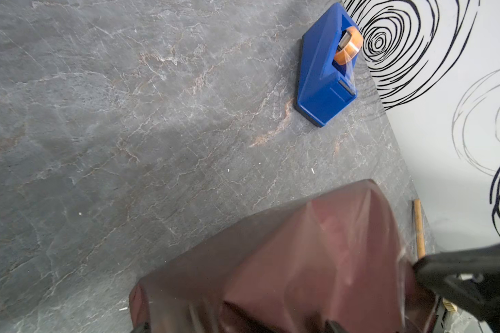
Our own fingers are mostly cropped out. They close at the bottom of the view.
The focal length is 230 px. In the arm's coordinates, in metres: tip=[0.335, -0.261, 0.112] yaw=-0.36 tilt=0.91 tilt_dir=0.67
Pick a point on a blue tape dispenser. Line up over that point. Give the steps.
Blue tape dispenser: pixel (326, 75)
Where the gripper would land: (238, 329)
Gap right in the image ≈ 0.179 m
Gap up in the image ≈ 0.255 m
Image right, in the arm's axes = (cos(yaw), sin(yaw)) = (cos(-0.36), sin(-0.36)) = (0.936, -0.352)
Image up, in the arm's axes = (-sin(yaw), cos(yaw)) = (0.352, 0.936)
Move = gap right * image right + gap up * image up = 0.179 * (0.936, -0.352) + 0.255 * (0.352, 0.936) = (0.257, 0.176) m
Goal = tip + move = (0.335, -0.261) + (0.257, 0.176) = (0.592, -0.085) m
Distance to move = sqrt(0.257^2 + 0.176^2) = 0.311 m
Already lined up (within 0.02 m)? 0.311 >= 0.02, so no
